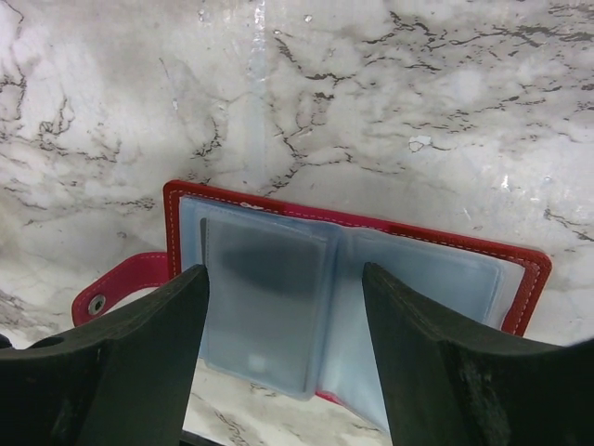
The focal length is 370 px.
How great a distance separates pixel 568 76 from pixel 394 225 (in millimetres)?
71

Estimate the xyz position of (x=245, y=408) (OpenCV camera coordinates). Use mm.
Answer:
(-33, 111, 221)

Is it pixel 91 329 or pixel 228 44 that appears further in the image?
pixel 228 44

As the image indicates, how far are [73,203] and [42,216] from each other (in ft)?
0.097

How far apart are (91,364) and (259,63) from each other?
111 millimetres

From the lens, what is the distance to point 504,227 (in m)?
0.131

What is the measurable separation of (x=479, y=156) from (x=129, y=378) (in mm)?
122

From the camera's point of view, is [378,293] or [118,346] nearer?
[118,346]

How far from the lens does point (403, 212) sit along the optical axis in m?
0.140

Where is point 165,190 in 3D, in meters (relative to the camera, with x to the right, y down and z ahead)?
(-0.062, -0.016, 0.169)

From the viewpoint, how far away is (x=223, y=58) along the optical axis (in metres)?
0.137

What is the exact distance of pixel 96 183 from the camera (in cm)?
18.2

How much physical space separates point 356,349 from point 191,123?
121 mm

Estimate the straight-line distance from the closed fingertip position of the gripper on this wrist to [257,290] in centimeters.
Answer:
2.1

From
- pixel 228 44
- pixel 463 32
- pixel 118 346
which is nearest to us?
pixel 118 346

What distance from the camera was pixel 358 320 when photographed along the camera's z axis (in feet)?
0.516

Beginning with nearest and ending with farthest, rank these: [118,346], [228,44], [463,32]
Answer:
[118,346] < [463,32] < [228,44]

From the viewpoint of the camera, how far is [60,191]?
0.193m

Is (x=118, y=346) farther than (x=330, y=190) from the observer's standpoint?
No

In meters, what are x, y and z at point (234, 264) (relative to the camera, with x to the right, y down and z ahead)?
(-0.029, 0.017, 0.162)

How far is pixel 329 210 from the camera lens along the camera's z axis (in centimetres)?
14.9

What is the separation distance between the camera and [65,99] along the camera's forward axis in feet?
0.549

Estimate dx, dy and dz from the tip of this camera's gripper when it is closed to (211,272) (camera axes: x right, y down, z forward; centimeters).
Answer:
(-3.4, 0.2, 1.8)

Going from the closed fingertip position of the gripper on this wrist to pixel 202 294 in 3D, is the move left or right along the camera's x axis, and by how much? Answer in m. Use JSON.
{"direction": "left", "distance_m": 0.031}

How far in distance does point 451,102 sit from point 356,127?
0.032 metres

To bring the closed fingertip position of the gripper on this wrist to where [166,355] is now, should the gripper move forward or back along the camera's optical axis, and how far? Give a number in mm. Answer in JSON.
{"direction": "back", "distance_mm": 48}

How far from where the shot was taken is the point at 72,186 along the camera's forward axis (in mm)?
188
